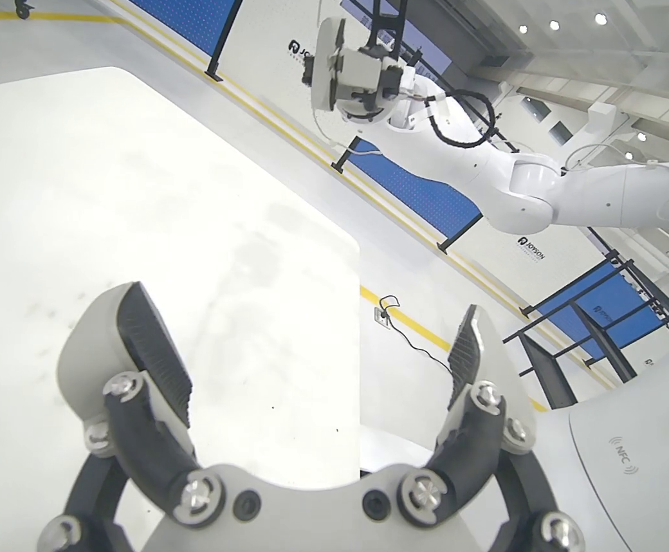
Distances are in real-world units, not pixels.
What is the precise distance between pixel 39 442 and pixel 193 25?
3.41 m

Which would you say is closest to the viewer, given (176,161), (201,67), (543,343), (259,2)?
(176,161)

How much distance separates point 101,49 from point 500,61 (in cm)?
604.3

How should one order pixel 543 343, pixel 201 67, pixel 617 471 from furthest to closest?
1. pixel 543 343
2. pixel 201 67
3. pixel 617 471

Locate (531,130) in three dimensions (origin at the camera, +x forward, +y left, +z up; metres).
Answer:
(5.335, -3.354, 2.467)

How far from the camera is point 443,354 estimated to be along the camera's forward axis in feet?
6.99

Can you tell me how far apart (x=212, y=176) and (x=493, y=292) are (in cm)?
389.2

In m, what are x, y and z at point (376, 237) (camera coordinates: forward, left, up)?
(2.788, -0.374, 0.345)

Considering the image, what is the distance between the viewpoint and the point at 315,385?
36.9 cm

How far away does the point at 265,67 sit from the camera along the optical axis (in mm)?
2697

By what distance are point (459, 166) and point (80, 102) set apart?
1.791 feet

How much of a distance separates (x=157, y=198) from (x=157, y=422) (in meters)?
0.39

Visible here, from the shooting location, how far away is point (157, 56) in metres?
2.39

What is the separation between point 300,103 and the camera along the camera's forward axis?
2848mm

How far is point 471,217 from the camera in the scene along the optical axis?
3.38m

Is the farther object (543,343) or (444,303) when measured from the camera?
(543,343)

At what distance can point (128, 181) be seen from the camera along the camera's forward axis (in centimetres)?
37.3

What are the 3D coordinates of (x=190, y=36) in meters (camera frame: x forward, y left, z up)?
(2.600, 1.246, 2.084)

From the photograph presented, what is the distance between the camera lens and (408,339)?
1.98 m

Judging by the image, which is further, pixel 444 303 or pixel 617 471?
pixel 444 303

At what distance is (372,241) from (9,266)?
251.2 centimetres

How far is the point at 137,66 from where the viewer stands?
6.917 ft

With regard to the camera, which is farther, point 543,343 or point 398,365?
point 543,343
